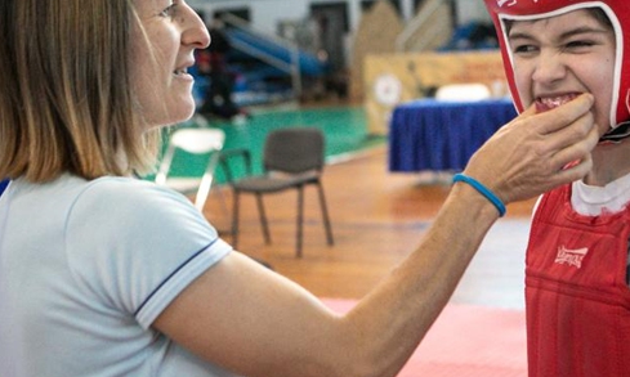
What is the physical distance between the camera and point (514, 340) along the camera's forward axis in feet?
15.0

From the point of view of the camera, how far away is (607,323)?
4.59 ft

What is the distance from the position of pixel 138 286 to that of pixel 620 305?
622mm

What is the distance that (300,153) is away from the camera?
23.8 ft

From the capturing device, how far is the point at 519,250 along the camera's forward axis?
21.1 ft

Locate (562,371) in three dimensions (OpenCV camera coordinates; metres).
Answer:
(0.35, 0.26, 1.49)

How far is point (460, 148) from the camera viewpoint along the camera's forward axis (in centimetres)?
874

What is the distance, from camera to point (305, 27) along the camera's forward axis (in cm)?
1957

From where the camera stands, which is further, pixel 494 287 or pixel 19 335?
pixel 494 287

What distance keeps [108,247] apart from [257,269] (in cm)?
17

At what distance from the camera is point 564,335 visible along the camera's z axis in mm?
1473

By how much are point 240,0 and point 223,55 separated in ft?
12.0

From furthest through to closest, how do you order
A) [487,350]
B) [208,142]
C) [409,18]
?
[409,18] → [208,142] → [487,350]

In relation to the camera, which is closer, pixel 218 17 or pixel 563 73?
pixel 563 73

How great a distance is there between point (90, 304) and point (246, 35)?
62.7 feet

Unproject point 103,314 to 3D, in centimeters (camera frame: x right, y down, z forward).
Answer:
(-24, 14, 123)

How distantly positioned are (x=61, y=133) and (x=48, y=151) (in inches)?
1.0

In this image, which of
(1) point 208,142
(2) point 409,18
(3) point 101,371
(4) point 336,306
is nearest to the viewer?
(3) point 101,371

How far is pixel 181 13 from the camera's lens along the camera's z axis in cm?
139

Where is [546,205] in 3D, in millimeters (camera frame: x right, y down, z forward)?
(356, 26, 1625)

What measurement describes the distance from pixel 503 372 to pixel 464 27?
1304cm

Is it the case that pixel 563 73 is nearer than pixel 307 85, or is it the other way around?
pixel 563 73

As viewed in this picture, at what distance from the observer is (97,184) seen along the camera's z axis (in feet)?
4.08
